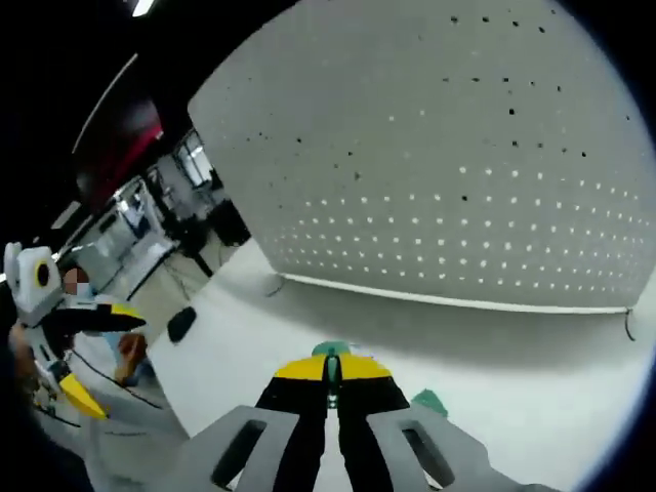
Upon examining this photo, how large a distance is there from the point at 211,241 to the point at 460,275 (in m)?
3.505

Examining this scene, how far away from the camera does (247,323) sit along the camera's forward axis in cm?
35.6

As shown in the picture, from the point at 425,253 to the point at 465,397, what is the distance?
16.9 cm

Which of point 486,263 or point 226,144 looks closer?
point 486,263

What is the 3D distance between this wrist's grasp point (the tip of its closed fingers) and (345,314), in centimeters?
18.4

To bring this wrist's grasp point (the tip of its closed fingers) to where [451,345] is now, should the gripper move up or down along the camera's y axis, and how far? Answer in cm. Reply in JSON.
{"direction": "down", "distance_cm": 5.4}

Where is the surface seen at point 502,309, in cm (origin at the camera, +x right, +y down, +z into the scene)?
(22.1, 7.2, 21.1)

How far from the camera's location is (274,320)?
0.344 metres

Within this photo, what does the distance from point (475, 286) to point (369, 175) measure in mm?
179

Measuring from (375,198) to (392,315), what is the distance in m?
0.159

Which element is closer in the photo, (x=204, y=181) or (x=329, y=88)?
(x=329, y=88)

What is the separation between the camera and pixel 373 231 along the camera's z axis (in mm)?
244

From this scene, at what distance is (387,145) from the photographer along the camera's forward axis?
0.169 meters

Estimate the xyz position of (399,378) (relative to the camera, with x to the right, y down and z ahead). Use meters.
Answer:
(0.075, 0.141, 0.207)

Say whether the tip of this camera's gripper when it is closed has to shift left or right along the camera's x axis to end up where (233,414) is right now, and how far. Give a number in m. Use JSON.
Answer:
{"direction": "left", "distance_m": 0.043}

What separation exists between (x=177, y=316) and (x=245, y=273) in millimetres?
204

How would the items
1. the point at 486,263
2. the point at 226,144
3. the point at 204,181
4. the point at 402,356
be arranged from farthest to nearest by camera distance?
the point at 204,181, the point at 226,144, the point at 402,356, the point at 486,263

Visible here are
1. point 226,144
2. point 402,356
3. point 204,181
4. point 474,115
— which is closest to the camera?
point 474,115

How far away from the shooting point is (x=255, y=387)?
0.246m

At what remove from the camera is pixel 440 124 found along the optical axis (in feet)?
0.440

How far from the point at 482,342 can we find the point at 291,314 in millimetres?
284

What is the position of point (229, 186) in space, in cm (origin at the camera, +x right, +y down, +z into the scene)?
(-16.9, -11.1, 31.7)

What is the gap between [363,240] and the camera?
0.856ft

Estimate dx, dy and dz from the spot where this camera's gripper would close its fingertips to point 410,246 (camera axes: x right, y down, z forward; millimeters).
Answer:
(77, -63, 105)

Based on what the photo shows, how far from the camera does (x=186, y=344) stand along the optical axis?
1.163ft

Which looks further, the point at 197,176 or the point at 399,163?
the point at 197,176

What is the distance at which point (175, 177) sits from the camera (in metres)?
3.900
